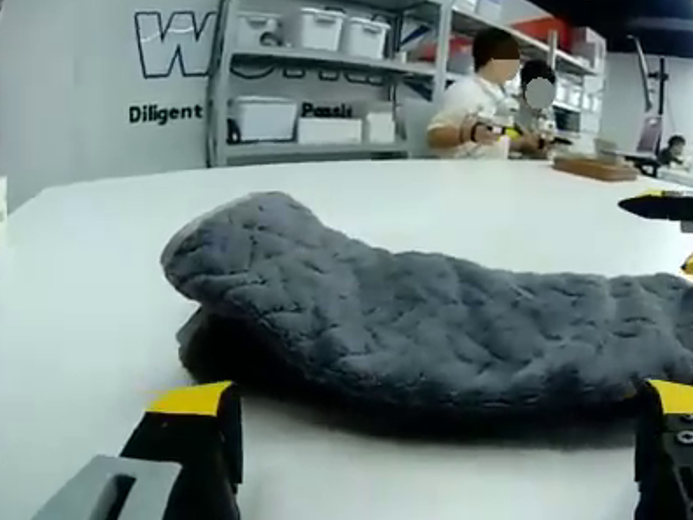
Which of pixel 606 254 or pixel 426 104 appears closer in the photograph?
pixel 606 254

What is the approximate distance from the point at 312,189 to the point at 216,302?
522mm

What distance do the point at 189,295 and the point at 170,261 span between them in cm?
1.9

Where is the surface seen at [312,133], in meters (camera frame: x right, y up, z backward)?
(-0.241, 0.792, -2.282)

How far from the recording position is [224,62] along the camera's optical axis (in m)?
1.66

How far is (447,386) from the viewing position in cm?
14.6

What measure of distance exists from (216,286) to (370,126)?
8.430ft

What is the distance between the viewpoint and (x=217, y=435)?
8.6cm

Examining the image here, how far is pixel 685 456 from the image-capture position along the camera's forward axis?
5.0 centimetres

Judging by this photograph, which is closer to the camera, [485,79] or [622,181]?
[622,181]

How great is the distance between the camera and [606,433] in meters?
0.14

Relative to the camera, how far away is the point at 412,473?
0.14m

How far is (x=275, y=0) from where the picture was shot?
84.18 inches

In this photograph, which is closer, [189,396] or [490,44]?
[189,396]

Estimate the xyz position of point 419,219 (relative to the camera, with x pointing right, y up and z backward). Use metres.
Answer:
(0.098, 0.054, -0.493)

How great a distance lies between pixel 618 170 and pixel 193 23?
2.61 metres

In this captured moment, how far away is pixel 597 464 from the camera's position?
12.0 centimetres
